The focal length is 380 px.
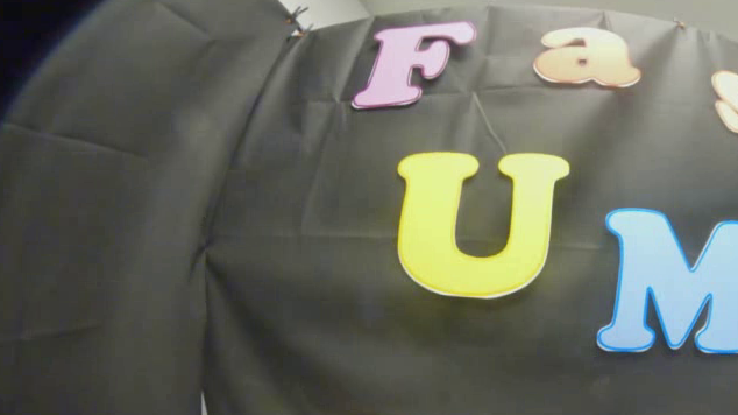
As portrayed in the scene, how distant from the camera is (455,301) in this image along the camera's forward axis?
689 mm

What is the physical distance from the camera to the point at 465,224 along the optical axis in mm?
747

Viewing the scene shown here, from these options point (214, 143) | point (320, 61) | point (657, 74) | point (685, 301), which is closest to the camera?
point (685, 301)

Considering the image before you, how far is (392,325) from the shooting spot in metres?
0.73

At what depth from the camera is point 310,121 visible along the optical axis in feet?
3.30

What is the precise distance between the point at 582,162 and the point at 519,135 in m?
0.15

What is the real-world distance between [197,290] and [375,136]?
0.60 metres

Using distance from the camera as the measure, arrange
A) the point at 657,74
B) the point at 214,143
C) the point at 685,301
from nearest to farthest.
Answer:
the point at 685,301, the point at 657,74, the point at 214,143

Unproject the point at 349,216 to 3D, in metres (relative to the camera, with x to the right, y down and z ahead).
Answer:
(-0.044, 0.021, 0.851)

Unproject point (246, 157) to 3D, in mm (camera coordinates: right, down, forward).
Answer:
(-355, -172, 1018)

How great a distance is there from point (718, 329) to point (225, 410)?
1.21 m

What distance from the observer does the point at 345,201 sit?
87.1cm

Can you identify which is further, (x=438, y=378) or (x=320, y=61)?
(x=320, y=61)

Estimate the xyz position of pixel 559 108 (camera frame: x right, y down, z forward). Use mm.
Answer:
(391, -272, 737)

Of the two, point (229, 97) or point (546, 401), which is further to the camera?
point (229, 97)

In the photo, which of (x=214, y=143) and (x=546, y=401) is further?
(x=214, y=143)

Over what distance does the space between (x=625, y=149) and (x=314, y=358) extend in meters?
0.85

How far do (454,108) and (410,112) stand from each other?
0.11 m

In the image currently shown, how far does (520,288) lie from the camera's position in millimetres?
636

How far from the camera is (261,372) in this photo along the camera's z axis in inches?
32.56

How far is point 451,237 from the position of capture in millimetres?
729

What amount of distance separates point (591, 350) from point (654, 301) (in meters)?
0.17

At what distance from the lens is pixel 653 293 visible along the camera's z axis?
1.717ft
